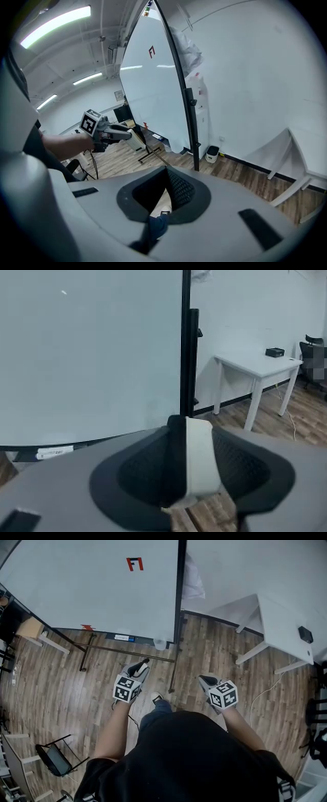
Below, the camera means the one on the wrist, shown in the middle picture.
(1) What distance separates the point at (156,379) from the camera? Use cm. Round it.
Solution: It's 34 centimetres away.
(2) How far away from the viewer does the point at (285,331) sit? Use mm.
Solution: Depth: 1517 millimetres.
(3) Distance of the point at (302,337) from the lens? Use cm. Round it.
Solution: Close to 173 centimetres.
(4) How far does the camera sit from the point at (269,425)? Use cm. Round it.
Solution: Roughly 145 centimetres.
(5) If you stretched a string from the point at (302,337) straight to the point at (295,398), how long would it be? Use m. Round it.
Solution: Approximately 1.32 metres.
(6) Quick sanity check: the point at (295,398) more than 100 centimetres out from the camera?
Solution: yes
